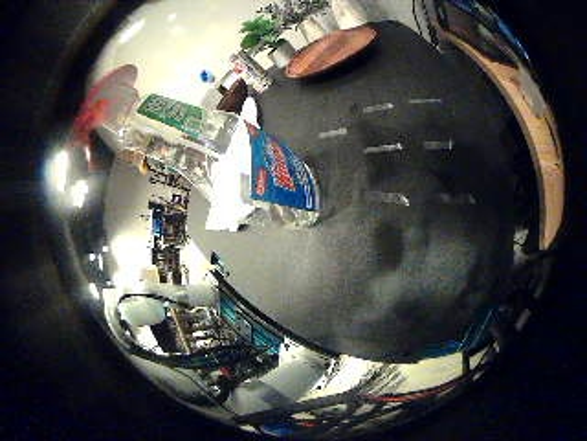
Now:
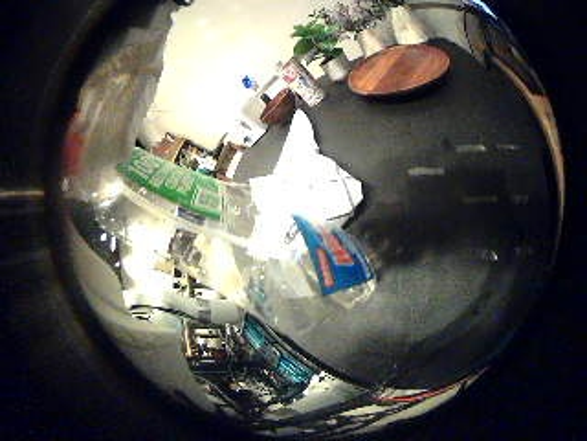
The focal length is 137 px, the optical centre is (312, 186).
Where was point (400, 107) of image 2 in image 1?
[327, 84]
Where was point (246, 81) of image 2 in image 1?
[204, 76]
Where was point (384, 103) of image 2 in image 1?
[316, 83]
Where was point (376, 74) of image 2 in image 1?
[310, 58]
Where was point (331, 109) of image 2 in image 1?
[274, 93]
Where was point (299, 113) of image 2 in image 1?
[249, 99]
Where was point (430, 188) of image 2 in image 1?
[338, 146]
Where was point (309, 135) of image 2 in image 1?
[253, 118]
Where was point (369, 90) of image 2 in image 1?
[298, 73]
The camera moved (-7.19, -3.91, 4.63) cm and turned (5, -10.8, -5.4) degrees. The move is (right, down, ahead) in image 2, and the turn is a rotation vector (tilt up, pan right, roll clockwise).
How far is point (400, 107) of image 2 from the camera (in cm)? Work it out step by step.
Match in image 1: (327, 84)
Lens distortion: too large to triangulate
Depth by eye: about 21.7 cm
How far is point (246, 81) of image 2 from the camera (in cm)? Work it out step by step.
Match in image 1: (204, 76)
Lens distortion: too large to triangulate
Depth by eye: about 49.0 cm
